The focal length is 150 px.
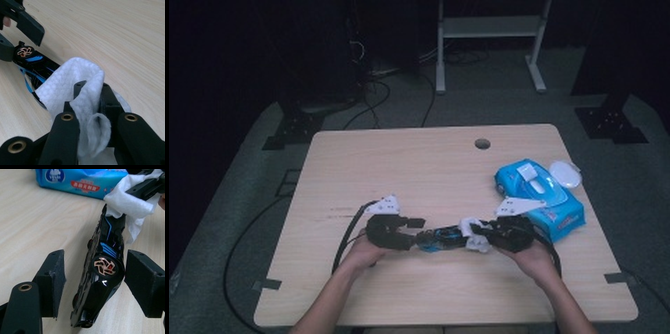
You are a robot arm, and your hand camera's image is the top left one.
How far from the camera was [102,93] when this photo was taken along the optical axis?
0.092m

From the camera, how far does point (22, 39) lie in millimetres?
289

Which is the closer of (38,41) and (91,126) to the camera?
(91,126)

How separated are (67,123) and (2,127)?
0.146 meters

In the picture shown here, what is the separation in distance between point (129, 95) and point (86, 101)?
12.7 cm

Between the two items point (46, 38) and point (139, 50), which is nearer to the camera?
point (139, 50)

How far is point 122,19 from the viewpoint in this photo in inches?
12.37

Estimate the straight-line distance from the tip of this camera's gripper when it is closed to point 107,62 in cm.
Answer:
13.4

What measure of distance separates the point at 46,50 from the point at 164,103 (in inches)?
7.82

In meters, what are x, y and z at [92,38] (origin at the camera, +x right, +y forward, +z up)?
(0.018, 0.279, 0.082)

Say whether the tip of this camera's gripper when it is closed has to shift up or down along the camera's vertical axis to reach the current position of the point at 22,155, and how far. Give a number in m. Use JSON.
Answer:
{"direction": "down", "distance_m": 0.019}

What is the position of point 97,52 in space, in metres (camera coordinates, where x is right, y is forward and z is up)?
(0.026, 0.252, 0.050)

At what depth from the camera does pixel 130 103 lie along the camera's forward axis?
0.190 m

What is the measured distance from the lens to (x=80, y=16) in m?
0.333

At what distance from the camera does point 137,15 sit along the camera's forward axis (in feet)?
1.055

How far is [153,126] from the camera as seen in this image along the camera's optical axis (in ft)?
0.560

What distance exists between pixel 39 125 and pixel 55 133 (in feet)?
0.415

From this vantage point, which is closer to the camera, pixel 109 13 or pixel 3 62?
pixel 3 62

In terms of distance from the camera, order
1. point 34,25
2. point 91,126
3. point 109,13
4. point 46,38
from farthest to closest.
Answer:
point 109,13 → point 46,38 → point 34,25 → point 91,126

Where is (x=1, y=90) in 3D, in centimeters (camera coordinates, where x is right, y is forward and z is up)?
(-11.8, 21.0, -1.1)

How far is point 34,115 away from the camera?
0.603 ft

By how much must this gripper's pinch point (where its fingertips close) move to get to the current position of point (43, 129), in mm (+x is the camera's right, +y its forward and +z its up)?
(-49, 59, -48)

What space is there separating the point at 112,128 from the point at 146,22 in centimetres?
29.0

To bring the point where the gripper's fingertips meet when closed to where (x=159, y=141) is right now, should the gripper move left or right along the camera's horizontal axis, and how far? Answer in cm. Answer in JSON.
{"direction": "right", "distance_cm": 2.5}

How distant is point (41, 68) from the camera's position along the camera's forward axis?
180 millimetres

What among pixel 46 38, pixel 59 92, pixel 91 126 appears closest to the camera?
pixel 91 126

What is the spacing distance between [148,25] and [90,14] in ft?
0.403
